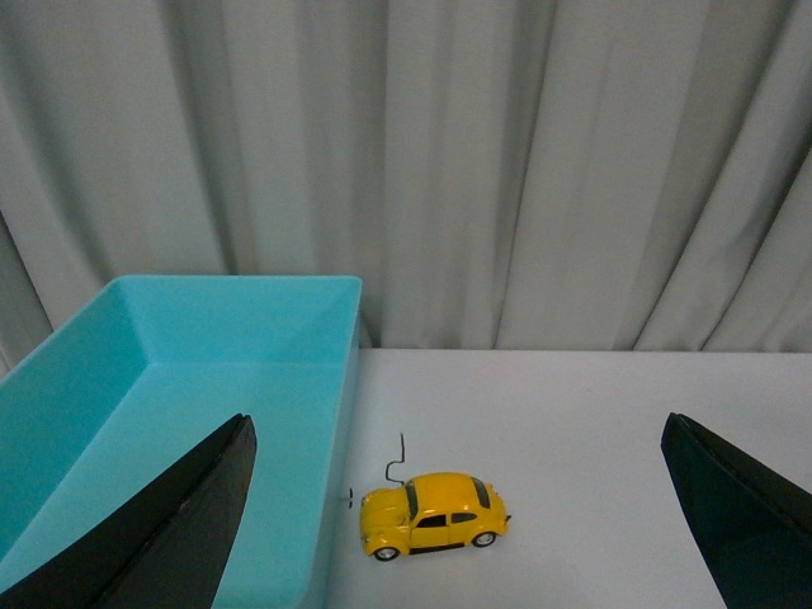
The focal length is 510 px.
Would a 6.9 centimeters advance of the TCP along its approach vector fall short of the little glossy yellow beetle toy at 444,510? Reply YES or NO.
YES

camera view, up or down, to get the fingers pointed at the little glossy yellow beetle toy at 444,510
Down, toward the little glossy yellow beetle toy at 444,510.

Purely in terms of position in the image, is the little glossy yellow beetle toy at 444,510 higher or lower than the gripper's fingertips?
The little glossy yellow beetle toy at 444,510 is lower in the image.

